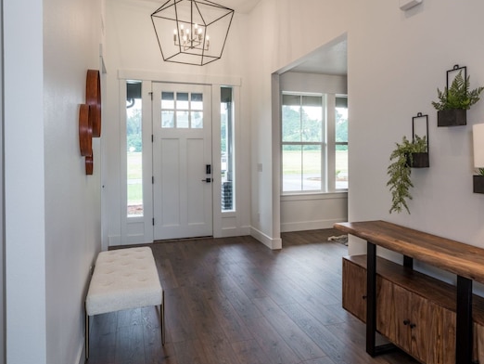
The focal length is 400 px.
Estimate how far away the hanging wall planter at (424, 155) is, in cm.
260.4
